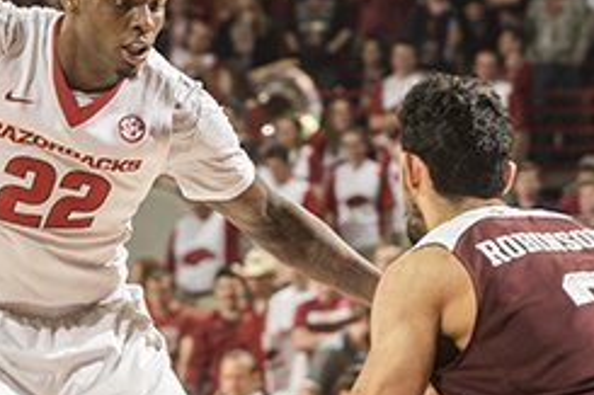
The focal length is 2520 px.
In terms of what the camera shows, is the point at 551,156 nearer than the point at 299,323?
No

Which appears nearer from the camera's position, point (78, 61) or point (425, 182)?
point (425, 182)

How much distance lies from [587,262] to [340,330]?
31.5 feet

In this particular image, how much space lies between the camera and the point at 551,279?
5.00 m

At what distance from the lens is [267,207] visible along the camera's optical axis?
22.7 ft

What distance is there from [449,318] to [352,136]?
1153 cm

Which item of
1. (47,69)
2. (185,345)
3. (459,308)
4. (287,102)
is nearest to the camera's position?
(459,308)

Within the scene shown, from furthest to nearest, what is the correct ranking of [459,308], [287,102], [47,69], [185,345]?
[287,102] > [185,345] > [47,69] > [459,308]

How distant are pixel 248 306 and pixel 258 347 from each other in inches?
11.5

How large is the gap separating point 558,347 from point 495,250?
232mm

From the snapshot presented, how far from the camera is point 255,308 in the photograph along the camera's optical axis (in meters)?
15.1

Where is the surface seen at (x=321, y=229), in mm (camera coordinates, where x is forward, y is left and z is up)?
(6840, -66, -86)

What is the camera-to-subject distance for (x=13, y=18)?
6659mm

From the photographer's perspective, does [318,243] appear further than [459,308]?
Yes

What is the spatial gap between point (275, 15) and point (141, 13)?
12790 mm

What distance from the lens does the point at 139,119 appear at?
6.68 meters

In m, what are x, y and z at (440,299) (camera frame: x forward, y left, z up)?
(4.96, -0.28, -0.20)

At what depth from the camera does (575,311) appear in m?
4.98

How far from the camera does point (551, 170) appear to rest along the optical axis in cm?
1793

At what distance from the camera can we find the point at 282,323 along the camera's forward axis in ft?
49.2

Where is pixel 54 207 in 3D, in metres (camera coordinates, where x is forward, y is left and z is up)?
(6.66, 0.64, -0.03)

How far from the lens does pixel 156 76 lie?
6.75m

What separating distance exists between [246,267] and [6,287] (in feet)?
29.7
